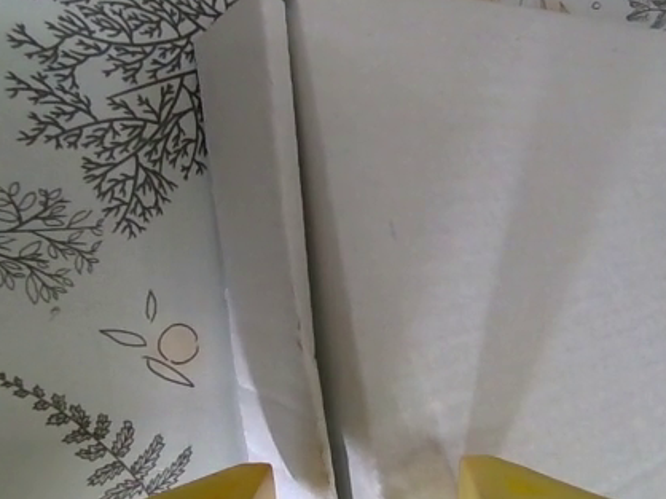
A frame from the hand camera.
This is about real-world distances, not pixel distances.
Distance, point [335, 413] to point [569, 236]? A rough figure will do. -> A string stretched from point [335, 413] to point [569, 236] would measure 6 cm.
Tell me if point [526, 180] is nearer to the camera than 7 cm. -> no
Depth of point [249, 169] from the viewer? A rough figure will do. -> Looking through the camera, point [249, 169] is about 10 cm away.
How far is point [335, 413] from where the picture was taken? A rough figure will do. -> Along the camera's viewing axis, point [335, 413] is 10 cm out.
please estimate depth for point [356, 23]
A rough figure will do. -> In this image, the depth of point [356, 23] is roughly 10 cm.
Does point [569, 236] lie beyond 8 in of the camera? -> no
